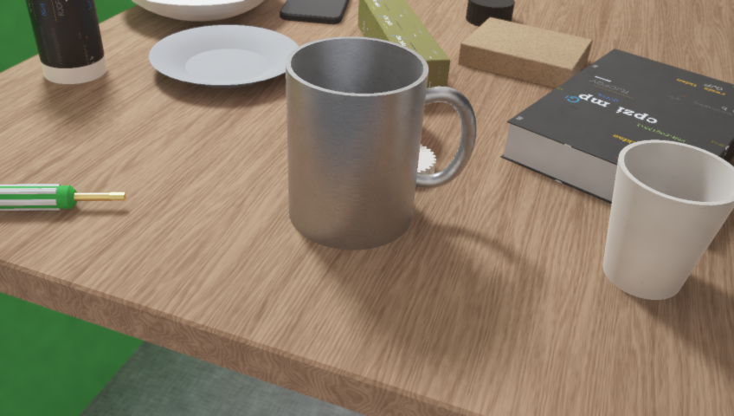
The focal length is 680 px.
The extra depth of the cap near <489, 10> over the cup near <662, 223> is thirty-nine centimetres.
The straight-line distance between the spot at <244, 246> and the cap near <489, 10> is forty-six centimetres.
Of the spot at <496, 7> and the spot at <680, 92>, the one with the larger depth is the spot at <496, 7>.
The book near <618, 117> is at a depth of fifty-four centimetres.
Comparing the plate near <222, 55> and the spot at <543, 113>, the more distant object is the plate near <222, 55>.
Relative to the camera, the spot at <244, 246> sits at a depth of forty-four centimetres.
